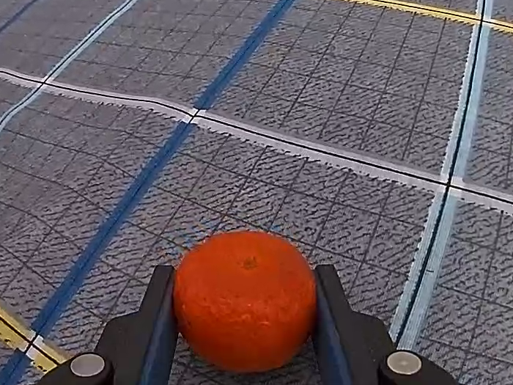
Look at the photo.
Any idea how wide the orange fruit at (244, 288) is? [centimetres]
Answer:
My estimate is 3 cm.
Report the depth value at the orange fruit at (244, 288). [centimetres]
Answer:
I'd estimate 10 cm.
